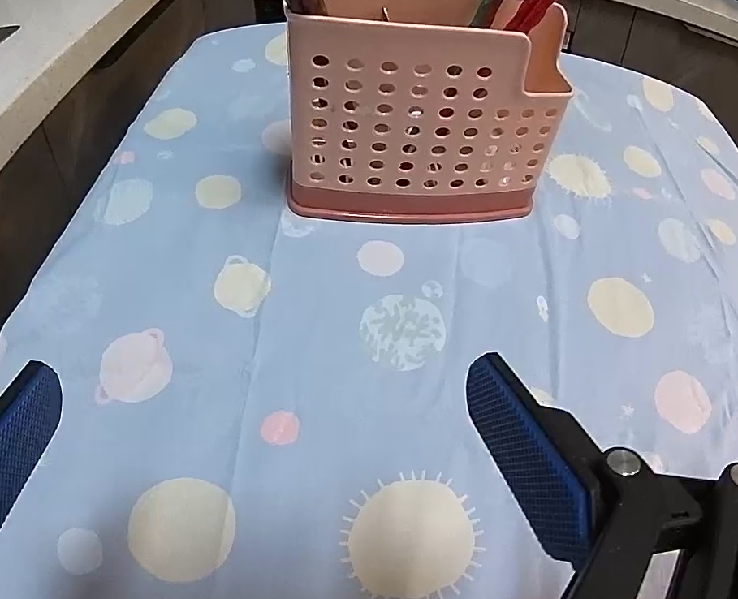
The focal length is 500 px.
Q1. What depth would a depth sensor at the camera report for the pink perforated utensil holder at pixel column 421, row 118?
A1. 28.0 cm.

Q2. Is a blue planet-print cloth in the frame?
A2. Yes.

